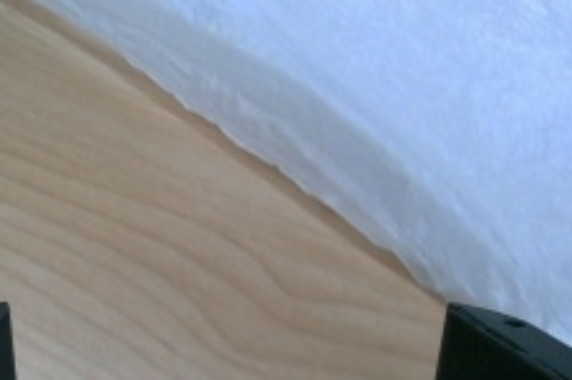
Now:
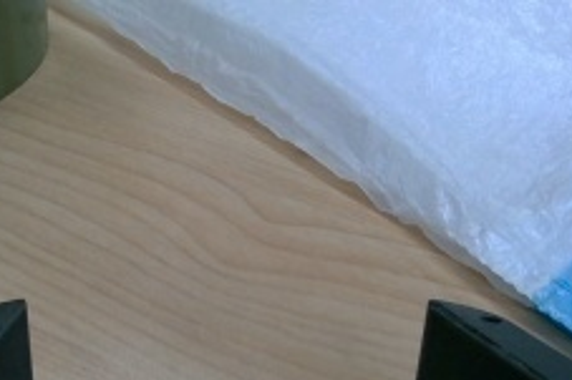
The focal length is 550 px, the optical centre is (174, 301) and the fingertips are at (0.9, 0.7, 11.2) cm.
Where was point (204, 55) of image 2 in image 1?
[223, 92]
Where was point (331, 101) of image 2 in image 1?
[367, 156]
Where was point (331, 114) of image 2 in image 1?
[366, 170]
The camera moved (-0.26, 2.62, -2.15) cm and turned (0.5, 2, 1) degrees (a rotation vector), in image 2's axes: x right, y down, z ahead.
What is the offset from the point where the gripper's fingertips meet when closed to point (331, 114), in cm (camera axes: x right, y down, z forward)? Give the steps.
Same point in image 1: (366, 170)
Lens distortion: small
With the camera's turn undone = (366, 170) rotated by (-0.5, -2, -1) degrees = (342, 173)
Shift in y = 173 - 114 = 59 px
Pixels from centre = 173 - 301 = -128 px
Depth = (focal length · move down - pixels from centre · move ahead) / shift = (550 · 2.62 - (-128) · (-2.15)) / 59 = (1441 - 275.2) / 59 = 1165.8 / 59 = 19.8 cm
Right of the camera = (x - centre x) · depth / focal length = (331 - 174) · 19.8 / 550 = 5.7 cm
Down from the camera = (y - centre y) · depth / focal length = (114 - 301) · 19.8 / 550 = -6.7 cm
From the fingertips = (right, down, depth) - fingertips = (5.7, -6.7, 19.8) - (0.9, 0.7, 11.2) = (4.8, -7.4, 8.6) cm
If I closed now, would that point be between the fingertips? no
